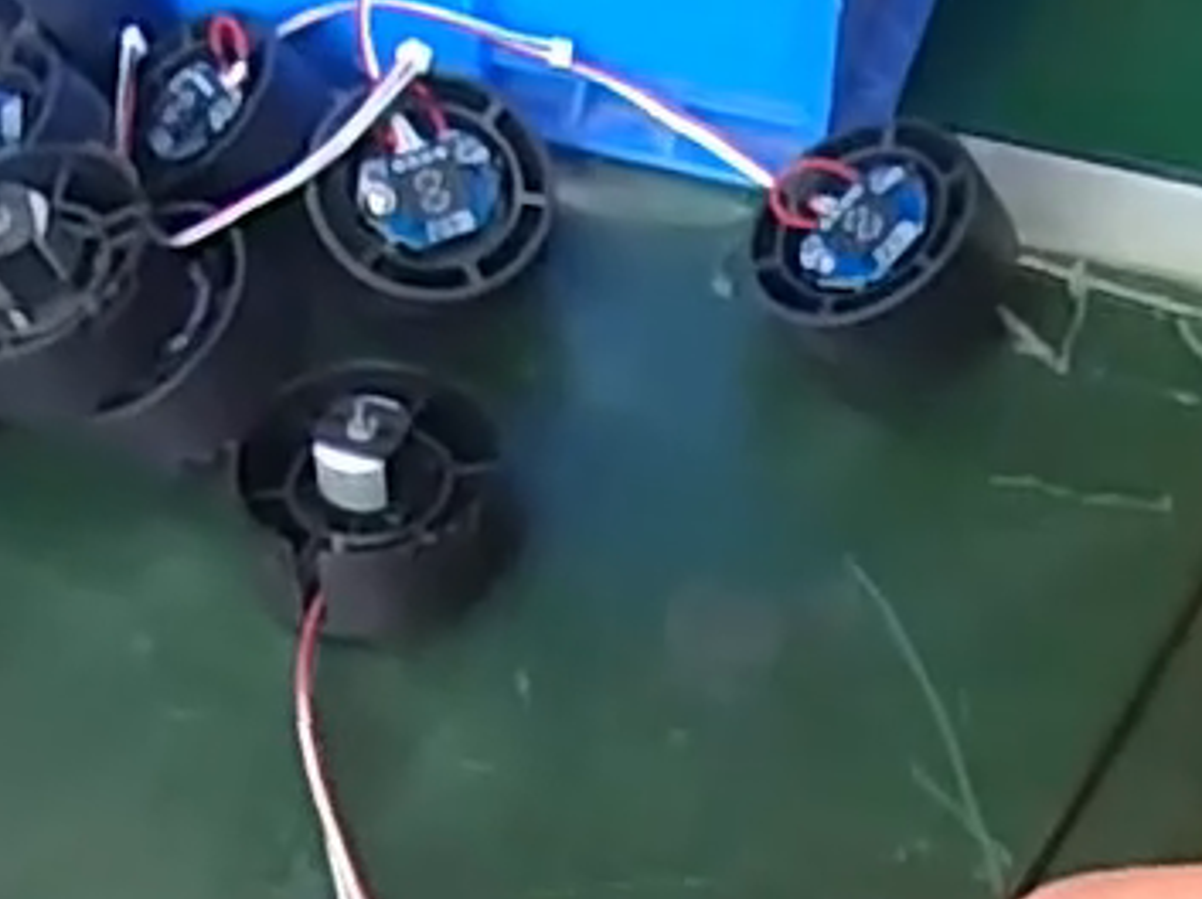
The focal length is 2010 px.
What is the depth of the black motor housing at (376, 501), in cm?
40.0
